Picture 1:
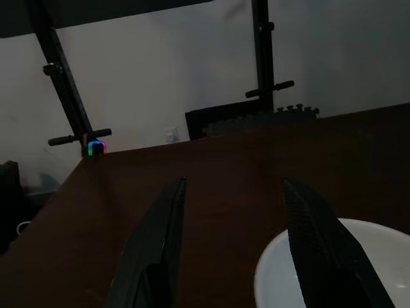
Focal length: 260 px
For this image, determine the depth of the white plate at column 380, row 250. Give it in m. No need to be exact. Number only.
0.21
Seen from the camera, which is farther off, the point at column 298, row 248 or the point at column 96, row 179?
point at column 96, row 179
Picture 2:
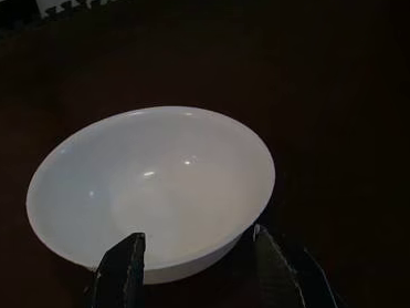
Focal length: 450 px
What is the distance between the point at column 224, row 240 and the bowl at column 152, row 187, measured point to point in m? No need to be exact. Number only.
0.09
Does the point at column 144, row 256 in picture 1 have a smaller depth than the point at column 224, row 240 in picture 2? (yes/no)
yes
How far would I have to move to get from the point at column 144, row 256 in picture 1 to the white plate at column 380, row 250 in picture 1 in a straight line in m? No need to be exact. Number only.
0.22
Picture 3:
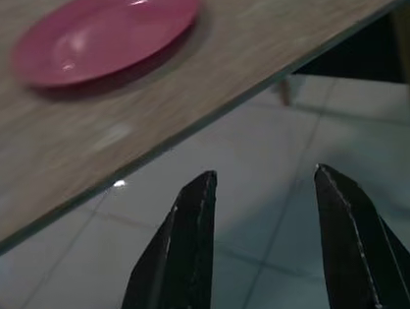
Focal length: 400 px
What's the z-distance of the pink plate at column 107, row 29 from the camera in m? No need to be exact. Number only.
0.46
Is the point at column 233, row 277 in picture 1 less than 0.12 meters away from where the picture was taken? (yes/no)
no
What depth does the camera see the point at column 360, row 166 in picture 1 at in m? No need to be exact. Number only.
0.37
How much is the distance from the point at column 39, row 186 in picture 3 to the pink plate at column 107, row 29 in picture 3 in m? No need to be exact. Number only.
0.22
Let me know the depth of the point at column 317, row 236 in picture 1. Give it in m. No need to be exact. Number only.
0.08
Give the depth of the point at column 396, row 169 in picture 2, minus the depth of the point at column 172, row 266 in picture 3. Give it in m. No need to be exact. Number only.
0.22
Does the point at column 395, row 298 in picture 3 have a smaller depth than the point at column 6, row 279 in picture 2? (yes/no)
yes
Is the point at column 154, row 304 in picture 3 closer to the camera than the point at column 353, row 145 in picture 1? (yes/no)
yes
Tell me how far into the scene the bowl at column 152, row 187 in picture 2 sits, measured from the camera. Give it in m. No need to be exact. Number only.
0.30
